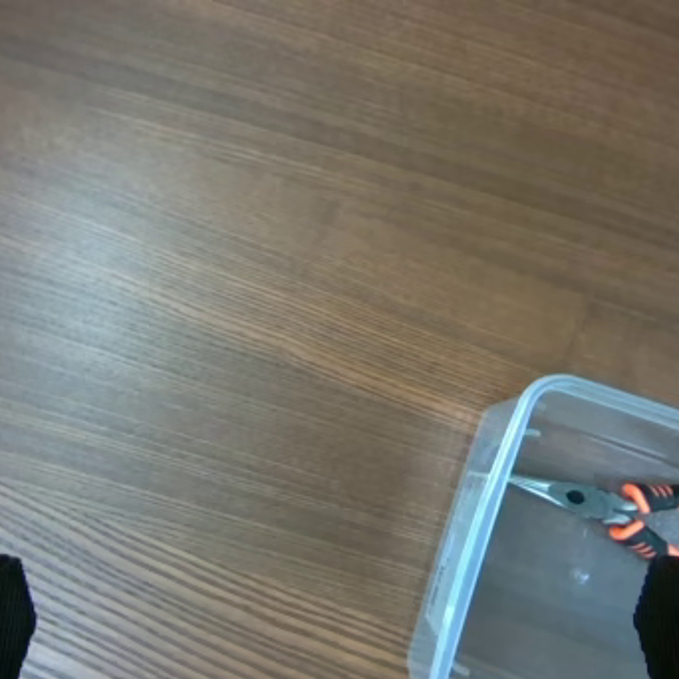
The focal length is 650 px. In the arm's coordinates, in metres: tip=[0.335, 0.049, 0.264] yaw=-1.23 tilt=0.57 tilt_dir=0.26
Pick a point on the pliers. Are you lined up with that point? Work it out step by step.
Pliers: at (598, 505)
Going straight down, the gripper lands at: (314, 472)
Error right in the picture ≈ 0.167 m
Error up in the picture ≈ -0.019 m
Picture right, in the arm's axes = (cos(yaw), sin(yaw)) = (cos(-1.23), sin(-1.23)) = (0.334, -0.942)
Picture up, in the arm's axes = (-sin(yaw), cos(yaw)) = (0.942, 0.334)
Move = error right × picture right + error up × picture up = 0.167 × (0.334, -0.942) + (-0.019) × (0.942, 0.334) = (0.038, -0.164) m
Goal = tip + move = (0.335, 0.049) + (0.038, -0.164) = (0.373, -0.115) m
Length of the move = √(0.038² + (-0.164)²) = 0.168 m
Lined up (within 0.02 m)? 0.168 ≥ 0.02, so no
